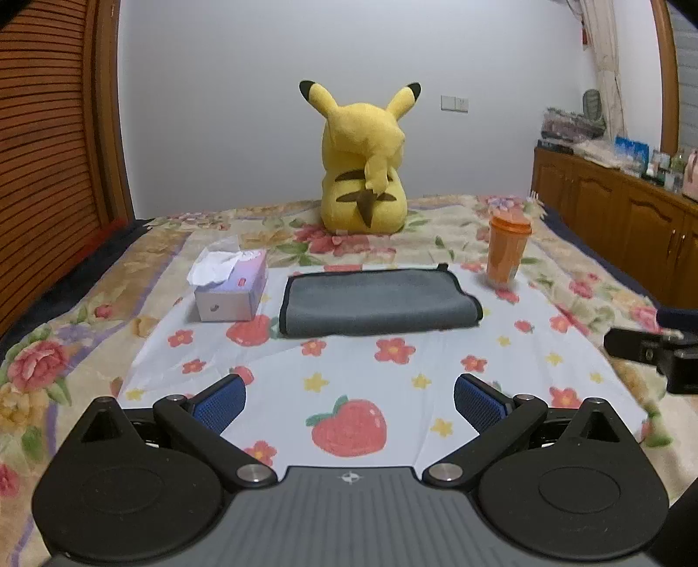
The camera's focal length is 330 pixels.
Given the grey towel at (378, 302) and the white floral-printed cloth at (362, 375), return the one closer to the camera.

The white floral-printed cloth

I need to know: is the spot at (339, 135) nearer the camera than the spot at (229, 396) is? Return a boolean.

False

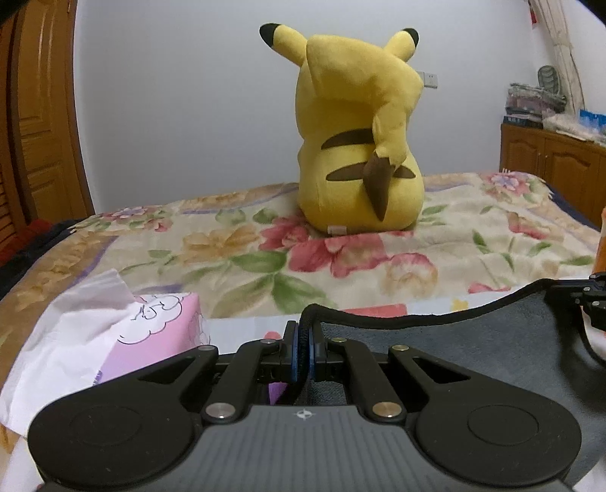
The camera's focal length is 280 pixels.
Given the dark grey towel at (473, 340) and the bedspread at (473, 242), return the one closer to the camera.

The dark grey towel

I need to know: is the pink tissue box at (144, 340) nearer the camera than the yellow Pikachu plush at (356, 151) is? Return a boolean.

True

